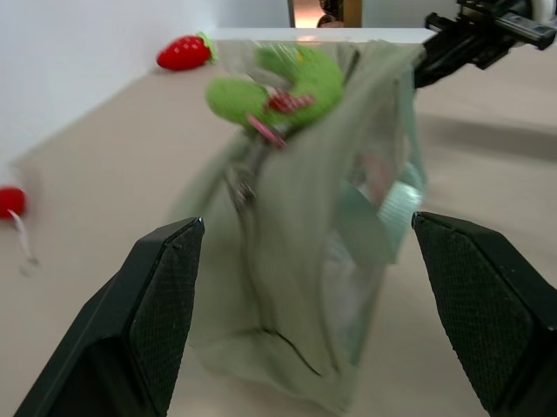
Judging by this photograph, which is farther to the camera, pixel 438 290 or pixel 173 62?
pixel 173 62

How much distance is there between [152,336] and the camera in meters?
0.07

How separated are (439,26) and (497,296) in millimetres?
309

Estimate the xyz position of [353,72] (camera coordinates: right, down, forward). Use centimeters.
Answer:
(4.3, -8.0, 20.1)

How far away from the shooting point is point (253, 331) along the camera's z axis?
17.3 centimetres

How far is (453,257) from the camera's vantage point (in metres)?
0.08

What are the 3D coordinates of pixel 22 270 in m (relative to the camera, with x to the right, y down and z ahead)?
(-0.266, 0.065, 0.344)

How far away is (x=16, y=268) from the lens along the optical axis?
0.35 metres

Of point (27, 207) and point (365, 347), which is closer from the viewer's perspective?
point (365, 347)

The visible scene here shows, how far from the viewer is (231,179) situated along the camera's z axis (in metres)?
0.16

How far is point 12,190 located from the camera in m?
0.40

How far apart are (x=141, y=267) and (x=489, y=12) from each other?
0.32 m

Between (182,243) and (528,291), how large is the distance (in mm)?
73

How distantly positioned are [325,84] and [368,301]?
0.16 m

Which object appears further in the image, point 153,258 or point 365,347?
point 365,347

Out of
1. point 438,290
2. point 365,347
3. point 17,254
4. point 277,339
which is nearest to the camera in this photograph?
point 438,290

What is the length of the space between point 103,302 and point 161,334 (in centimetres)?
1.3

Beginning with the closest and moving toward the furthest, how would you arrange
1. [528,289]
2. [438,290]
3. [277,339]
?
[528,289] < [438,290] < [277,339]

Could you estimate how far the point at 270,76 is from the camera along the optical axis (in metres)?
0.19

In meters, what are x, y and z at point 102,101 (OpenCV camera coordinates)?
(-0.338, -0.201, 0.638)

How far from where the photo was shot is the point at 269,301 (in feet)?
0.52

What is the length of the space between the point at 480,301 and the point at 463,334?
0.01m

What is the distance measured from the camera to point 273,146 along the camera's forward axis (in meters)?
0.17
